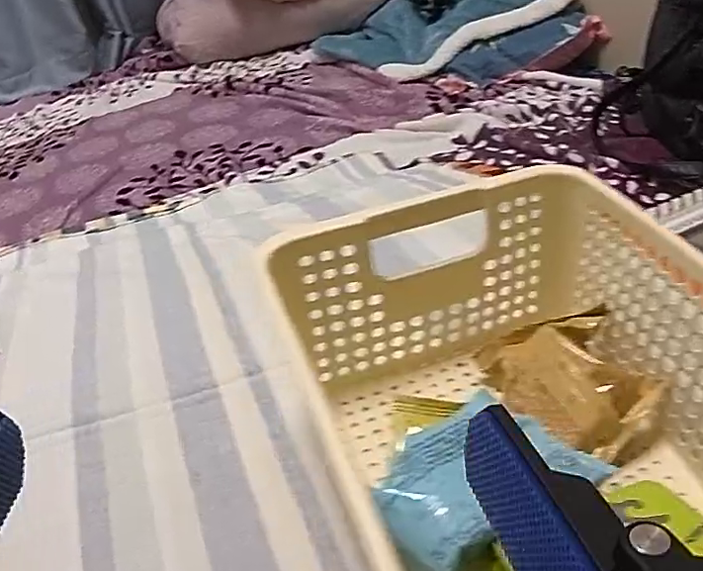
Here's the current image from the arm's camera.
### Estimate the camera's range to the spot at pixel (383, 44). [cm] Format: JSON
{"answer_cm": 127.0}

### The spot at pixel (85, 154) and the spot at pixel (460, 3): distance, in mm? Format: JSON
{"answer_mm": 816}

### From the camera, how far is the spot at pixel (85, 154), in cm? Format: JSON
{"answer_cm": 98.3}

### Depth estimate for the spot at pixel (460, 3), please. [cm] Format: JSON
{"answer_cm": 117.1}

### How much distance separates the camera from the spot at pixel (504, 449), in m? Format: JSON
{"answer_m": 0.105}

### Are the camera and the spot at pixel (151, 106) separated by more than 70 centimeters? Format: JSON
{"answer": true}

